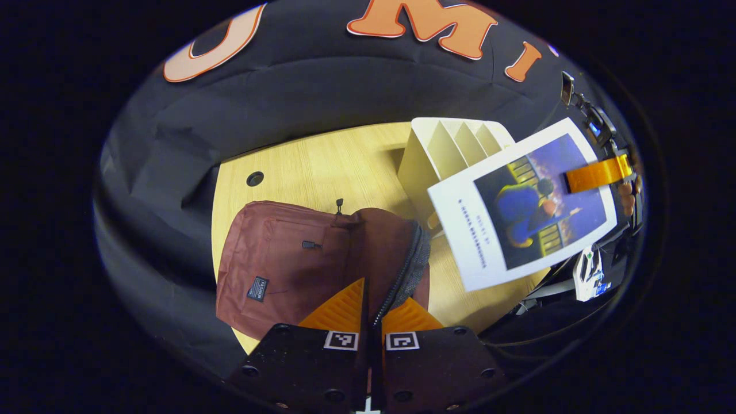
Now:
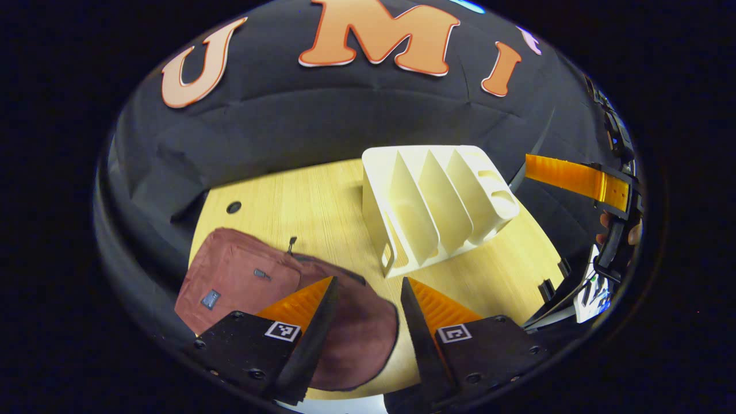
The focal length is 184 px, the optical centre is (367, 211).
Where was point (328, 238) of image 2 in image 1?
[369, 203]
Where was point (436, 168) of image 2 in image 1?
[471, 139]
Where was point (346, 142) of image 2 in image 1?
[379, 108]
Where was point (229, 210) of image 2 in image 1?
[249, 182]
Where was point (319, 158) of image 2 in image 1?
[346, 123]
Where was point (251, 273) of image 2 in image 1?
[299, 247]
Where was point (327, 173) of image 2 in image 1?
[354, 139]
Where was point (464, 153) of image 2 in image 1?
[491, 128]
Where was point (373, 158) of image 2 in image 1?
[420, 127]
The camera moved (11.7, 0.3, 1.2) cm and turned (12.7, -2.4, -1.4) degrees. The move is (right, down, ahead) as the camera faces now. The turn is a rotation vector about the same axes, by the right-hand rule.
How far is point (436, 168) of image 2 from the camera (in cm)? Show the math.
Same point in image 1: (471, 139)
Lens distortion: too large to triangulate
Estimated depth ≈ 37.7 cm
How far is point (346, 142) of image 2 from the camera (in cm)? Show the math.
Same point in image 1: (379, 108)
Lens distortion: too large to triangulate
Estimated depth ≈ 52.2 cm
